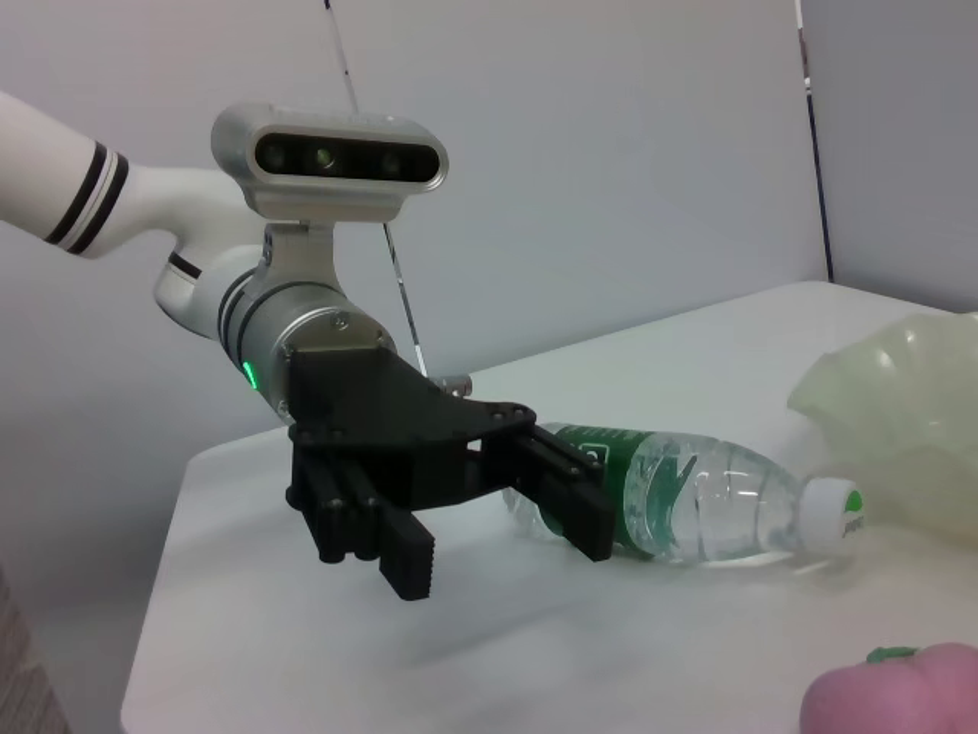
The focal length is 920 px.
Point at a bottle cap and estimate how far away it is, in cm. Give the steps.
Position in the image: (830, 508)
Edge pixels: (831, 479), (831, 554)
Size in pixels = 554 - 479 = 75 px
Real size: about 3.2 cm
Distance from the camera = focal length * real size / size in pixels = 920 * 3.2 / 75 = 39.3 cm
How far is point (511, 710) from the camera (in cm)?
37.4
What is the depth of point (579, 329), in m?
0.878
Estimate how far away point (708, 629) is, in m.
0.397
